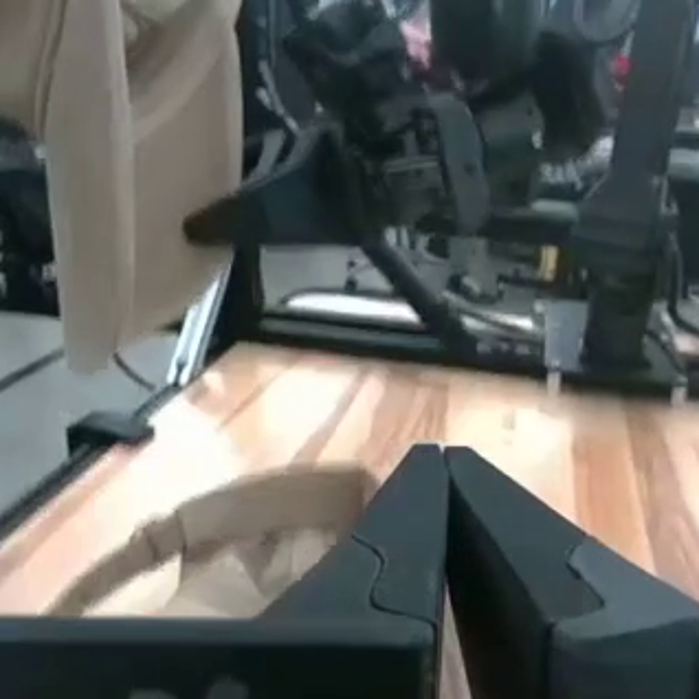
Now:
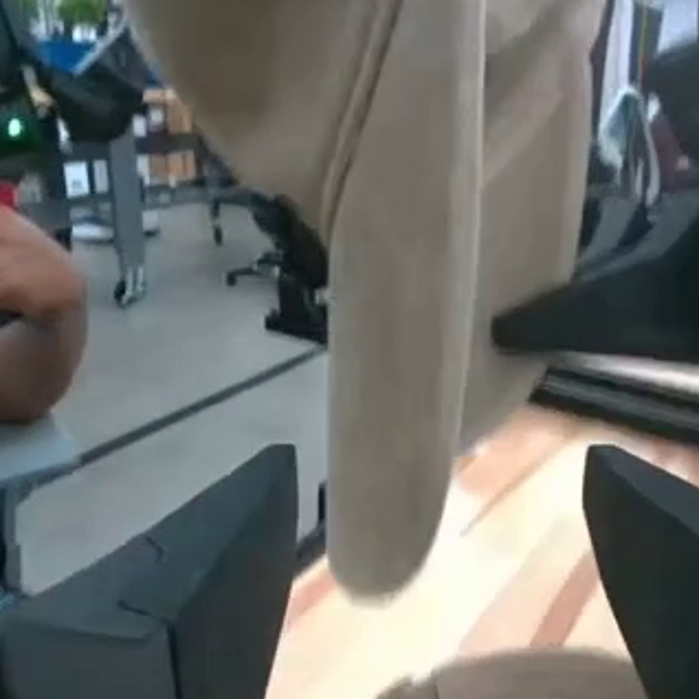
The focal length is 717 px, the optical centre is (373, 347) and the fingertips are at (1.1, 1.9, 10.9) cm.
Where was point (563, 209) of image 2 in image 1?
[233, 137]
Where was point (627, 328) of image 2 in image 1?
[282, 220]
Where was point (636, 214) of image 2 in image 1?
[285, 142]
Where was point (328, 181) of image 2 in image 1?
[37, 96]
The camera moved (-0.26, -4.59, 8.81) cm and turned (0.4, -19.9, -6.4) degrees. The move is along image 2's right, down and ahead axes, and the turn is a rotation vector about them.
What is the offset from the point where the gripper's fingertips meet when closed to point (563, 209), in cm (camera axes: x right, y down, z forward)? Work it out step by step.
In image 1: (233, 137)
Lens distortion: small
With the camera's turn undone = (233, 137) rotated by (-0.4, 19.9, 6.4) degrees = (508, 142)
Shift in y = 142 − 209 = -67 px
Pixels from centre = 142 − 347 = -205 px
Depth = (focal length × move down − pixels from centre × move ahead) ÷ shift = (717 × (-4.59) − (-205) × 8.81) ÷ (-67) = (-3291.03 − (-1806.05)) ÷ (-67) = -1484.98 ÷ (-67) = 22.2 cm
Right of the camera = (x − centre x) × depth ÷ focal length = (563 − 373) × 22.2 ÷ 717 = 5.9 cm
Down from the camera = (y − centre y) × depth ÷ focal length = (209 − 347) × 22.2 ÷ 717 = -4.3 cm
Offset = (right, down, depth) − fingertips = (5.9, -4.3, 22.2) − (1.1, 1.9, 10.9) = (4.8, -6.2, 11.3) cm
Between the fingers? no
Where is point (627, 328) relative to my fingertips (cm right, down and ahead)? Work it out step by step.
In image 1: (282, 220)
Lens distortion: small
With the camera's turn undone = (282, 220) rotated by (-0.4, 19.9, 6.4) degrees = (549, 227)
Shift in y = 227 − 328 = -101 px
Pixels from centre = 227 − 347 = -120 px
Depth = (focal length × move down − pixels from centre × move ahead) ÷ shift = (717 × (-4.59) − (-120) × 8.81) ÷ (-101) = (-3291.03 − (-1057.2)) ÷ (-101) = -2233.83 ÷ (-101) = 22.1 cm
Right of the camera = (x − centre x) × depth ÷ focal length = (627 − 373) × 22.1 ÷ 717 = 7.8 cm
Down from the camera = (y − centre y) × depth ÷ focal length = (328 − 347) × 22.1 ÷ 717 = -0.6 cm
Offset = (right, down, depth) − fingertips = (7.8, -0.6, 22.1) − (1.1, 1.9, 10.9) = (6.7, -2.5, 11.2) cm
Between the fingers? no
